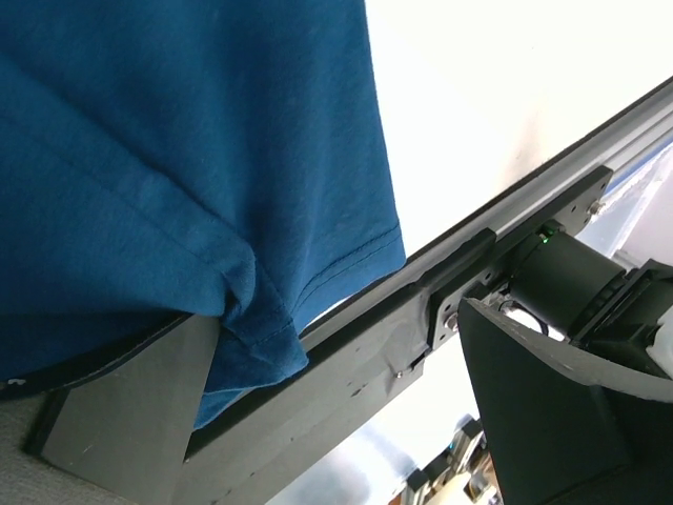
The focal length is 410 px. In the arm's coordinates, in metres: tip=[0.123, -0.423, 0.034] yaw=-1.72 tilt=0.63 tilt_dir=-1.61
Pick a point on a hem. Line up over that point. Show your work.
Hem: pixel (353, 262)
Going straight down, the gripper lands at: (305, 282)
Error right in the image ≈ 0.021 m
Error up in the image ≈ -0.001 m
Image right, in the arm's axes = (cos(yaw), sin(yaw)) = (cos(-1.72), sin(-1.72)) = (-0.149, -0.989)
Image up, in the arm's axes = (-sin(yaw), cos(yaw)) = (0.989, -0.149)
Move = error right × image right + error up × image up = 0.021 × (-0.149, -0.989) + (-0.001) × (0.989, -0.149) = (-0.004, -0.021) m
New position = tip + move = (0.123, -0.423) + (-0.004, -0.021) = (0.119, -0.444) m
Length of the move = √((-0.004)² + (-0.021)²) = 0.021 m
Already lined up (within 0.02 m)? 0.021 ≥ 0.02, so no
